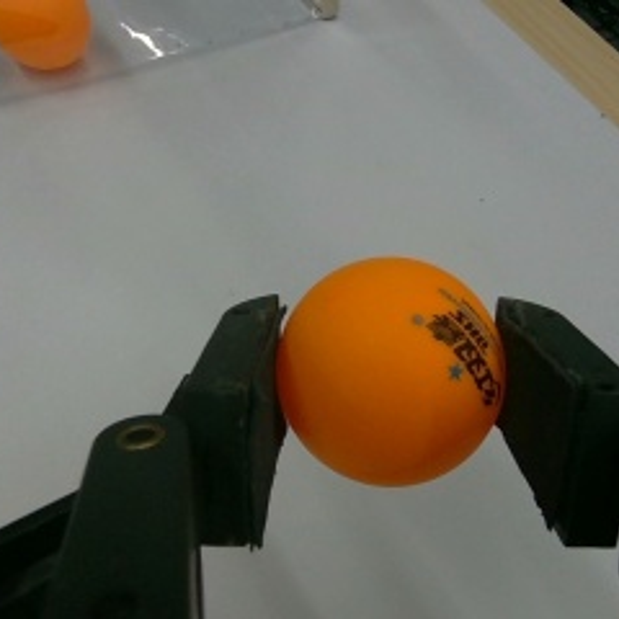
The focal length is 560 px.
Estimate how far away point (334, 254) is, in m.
0.226
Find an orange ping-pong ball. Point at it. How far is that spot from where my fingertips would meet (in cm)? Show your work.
Where the fingertips would meet: pixel (385, 351), depth ≈ 11.2 cm
Orange ping-pong ball: pixel (390, 375), depth ≈ 8.1 cm
Ahead = object depth - fingertip depth = 8.1 - 11.2 = -3.1 cm
Right of the fingertips ≈ -0.2 cm
Down from the fingertips ≈ 0.1 cm
Distance = √(ahead² + right² + down²) = √((-3.1)² + (-0.2)² + 0.1²) = 3.1 cm
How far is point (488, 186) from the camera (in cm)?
26.2
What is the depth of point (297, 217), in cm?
23.0
